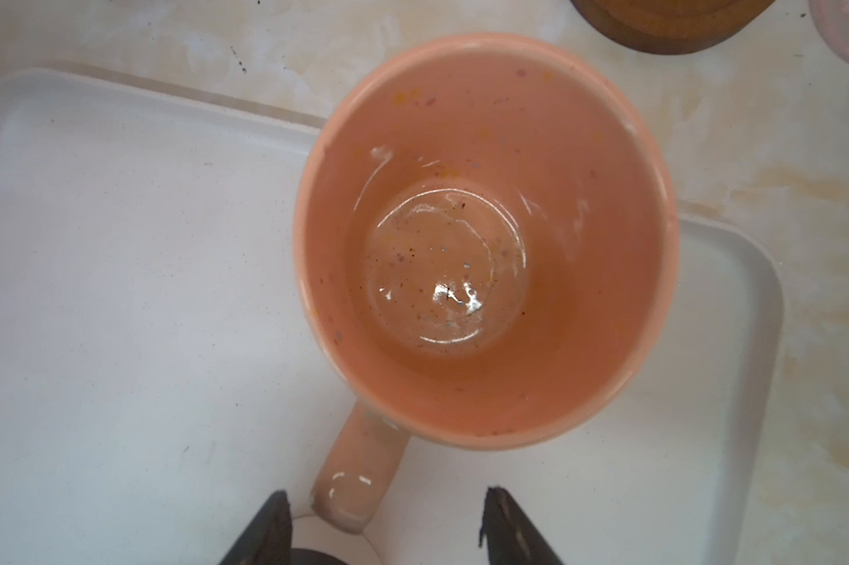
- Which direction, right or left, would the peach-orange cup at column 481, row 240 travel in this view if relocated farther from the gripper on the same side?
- Right
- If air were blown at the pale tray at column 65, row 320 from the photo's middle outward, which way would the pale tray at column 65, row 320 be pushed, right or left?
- Left
